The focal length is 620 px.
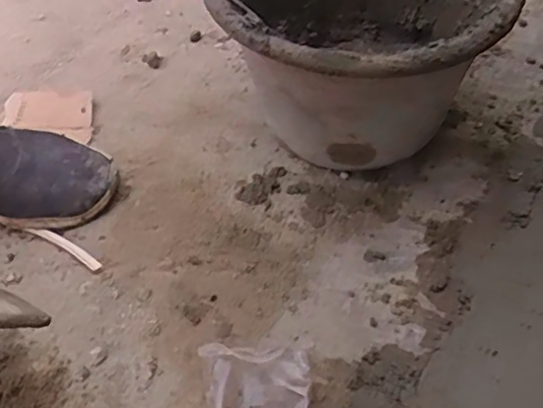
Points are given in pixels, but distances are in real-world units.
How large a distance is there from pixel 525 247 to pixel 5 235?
502mm

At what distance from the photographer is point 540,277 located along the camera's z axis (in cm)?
55.9

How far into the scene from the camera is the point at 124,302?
1.892 feet

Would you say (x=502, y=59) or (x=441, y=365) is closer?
(x=441, y=365)

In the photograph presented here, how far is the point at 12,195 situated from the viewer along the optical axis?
1.962 feet

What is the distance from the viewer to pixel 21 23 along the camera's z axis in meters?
0.839

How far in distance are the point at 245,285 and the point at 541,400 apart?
25.0cm

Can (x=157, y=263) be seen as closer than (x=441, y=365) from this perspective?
No

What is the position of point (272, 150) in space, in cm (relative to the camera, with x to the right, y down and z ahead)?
(0.1, -5.9, 67.9)

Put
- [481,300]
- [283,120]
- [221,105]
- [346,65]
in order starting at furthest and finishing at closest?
[221,105]
[283,120]
[481,300]
[346,65]

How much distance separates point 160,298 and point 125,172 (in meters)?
0.158

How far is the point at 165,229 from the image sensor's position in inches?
24.56

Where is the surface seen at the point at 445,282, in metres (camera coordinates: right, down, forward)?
(0.155, 0.068, 0.582)

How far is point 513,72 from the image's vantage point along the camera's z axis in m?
0.755

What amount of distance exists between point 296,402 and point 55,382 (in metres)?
0.203

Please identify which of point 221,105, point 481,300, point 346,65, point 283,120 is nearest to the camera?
point 346,65

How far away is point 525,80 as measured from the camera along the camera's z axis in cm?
74.6

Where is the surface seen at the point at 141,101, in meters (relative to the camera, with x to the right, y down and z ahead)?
(-0.157, -0.124, 0.736)

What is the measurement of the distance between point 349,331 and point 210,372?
0.124 meters

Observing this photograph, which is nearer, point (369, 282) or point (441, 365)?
point (441, 365)

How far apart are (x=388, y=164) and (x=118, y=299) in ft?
0.982

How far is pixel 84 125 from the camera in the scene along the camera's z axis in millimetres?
704

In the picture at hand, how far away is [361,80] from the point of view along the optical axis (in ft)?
1.636
